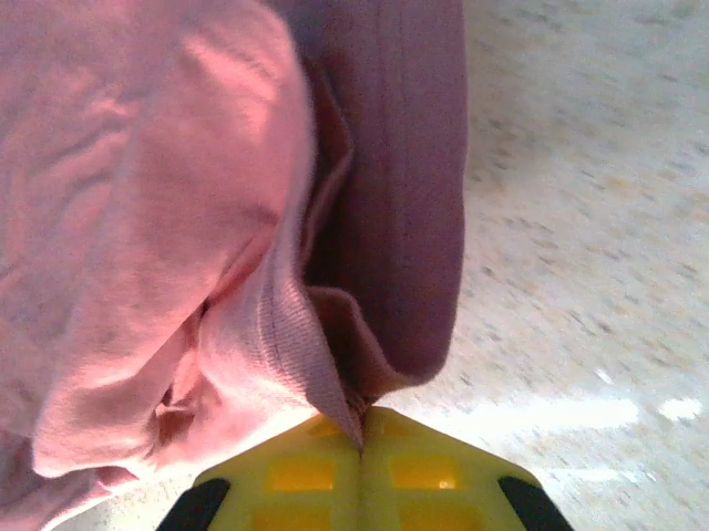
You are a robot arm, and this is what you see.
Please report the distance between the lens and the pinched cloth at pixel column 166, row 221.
About 165 millimetres

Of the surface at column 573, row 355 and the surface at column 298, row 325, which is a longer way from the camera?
The surface at column 573, row 355

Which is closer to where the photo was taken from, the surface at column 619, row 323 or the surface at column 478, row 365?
The surface at column 619, row 323

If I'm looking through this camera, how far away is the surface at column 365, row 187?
About 158 millimetres

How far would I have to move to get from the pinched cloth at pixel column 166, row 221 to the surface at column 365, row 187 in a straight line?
About 77 millimetres

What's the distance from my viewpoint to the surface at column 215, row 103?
About 154 millimetres

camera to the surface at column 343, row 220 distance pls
About 163 millimetres

